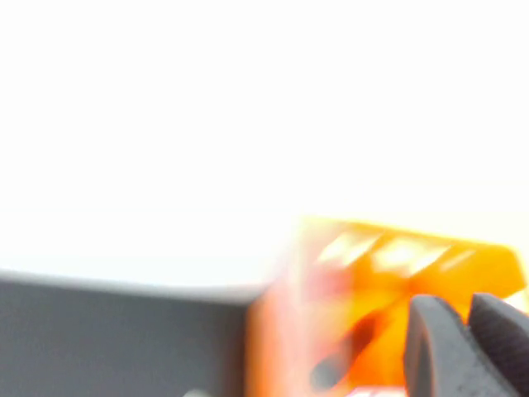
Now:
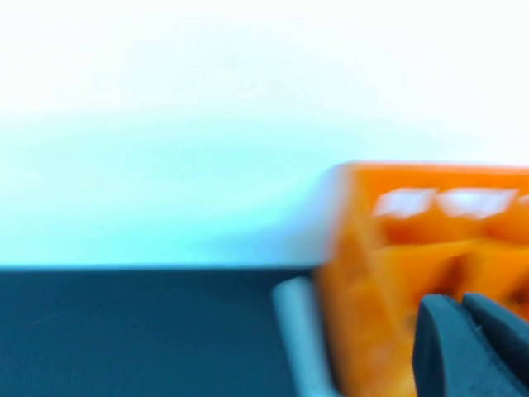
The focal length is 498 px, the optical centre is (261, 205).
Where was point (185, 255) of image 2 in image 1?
[126, 272]
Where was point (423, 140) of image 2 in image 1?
[356, 198]
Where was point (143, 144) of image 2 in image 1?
[99, 169]
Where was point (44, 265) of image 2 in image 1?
out of view
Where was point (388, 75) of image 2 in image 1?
[330, 141]
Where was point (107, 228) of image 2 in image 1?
[52, 239]
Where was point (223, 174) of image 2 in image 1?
[172, 204]
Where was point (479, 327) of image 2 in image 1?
on the gripper
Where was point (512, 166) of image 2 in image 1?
[430, 229]
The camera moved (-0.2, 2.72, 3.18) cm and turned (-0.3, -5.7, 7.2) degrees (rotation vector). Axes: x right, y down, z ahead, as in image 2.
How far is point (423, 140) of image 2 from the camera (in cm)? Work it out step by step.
Same point in image 1: (356, 198)
Lens distortion: small
Corrected for the turn = (356, 198) rotated by (0.3, 5.7, -7.2) degrees = (407, 180)
Parallax in y = 180 - 140 = 40 px
Pixels from centre = 180 - 205 = -25 px
Depth = (focal length * move down - pixels from centre * move ahead) / parallax = (498 * 2.72 - (-25) * 3.18) / 40 = (1354.56 - (-79.5)) / 40 = 1434.06 / 40 = 35.9 cm
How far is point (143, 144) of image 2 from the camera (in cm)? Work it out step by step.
Same point in image 1: (99, 169)
Lens distortion: small
Corrected for the turn = (99, 169) rotated by (0.3, 5.7, -7.2) degrees = (149, 184)
Parallax in y = 184 - 144 = 40 px
Pixels from centre = 184 - 205 = -21 px
Depth = (focal length * move down - pixels from centre * move ahead) / parallax = (498 * 2.72 - (-21) * 3.18) / 40 = (1354.56 - (-66.78)) / 40 = 1421.34 / 40 = 35.5 cm
